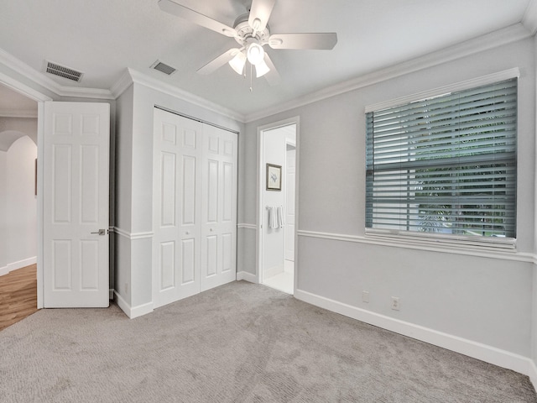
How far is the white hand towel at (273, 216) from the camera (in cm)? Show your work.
Edge pixels: (272, 206), (273, 229)
Actual size: about 35.8 cm
Size in pixels = sqrt((273 - 272)^2 + (229 - 206)^2) = 23 px
Focal length: about 250 px
Depth = focal length * actual size / size in pixels = 250 * 35.8 / 23 = 389.1 cm
